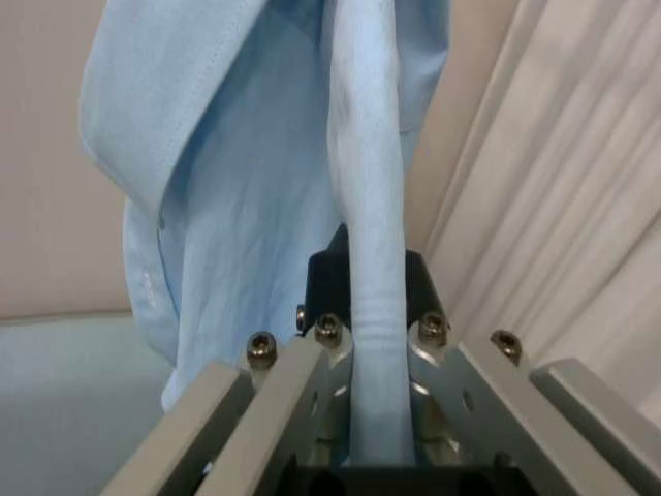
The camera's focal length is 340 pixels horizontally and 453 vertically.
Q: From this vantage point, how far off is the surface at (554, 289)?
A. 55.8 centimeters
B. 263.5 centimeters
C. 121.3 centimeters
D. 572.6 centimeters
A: A.
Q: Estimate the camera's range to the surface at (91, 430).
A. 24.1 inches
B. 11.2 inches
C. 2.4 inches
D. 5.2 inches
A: A.
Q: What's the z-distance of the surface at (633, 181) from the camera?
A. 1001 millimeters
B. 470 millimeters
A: B.
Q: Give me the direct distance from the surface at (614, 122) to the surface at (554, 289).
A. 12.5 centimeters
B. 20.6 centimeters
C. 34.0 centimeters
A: B.
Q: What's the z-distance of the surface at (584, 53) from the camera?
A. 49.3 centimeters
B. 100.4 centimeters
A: A.
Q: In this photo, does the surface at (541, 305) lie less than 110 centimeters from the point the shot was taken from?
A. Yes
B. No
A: A.
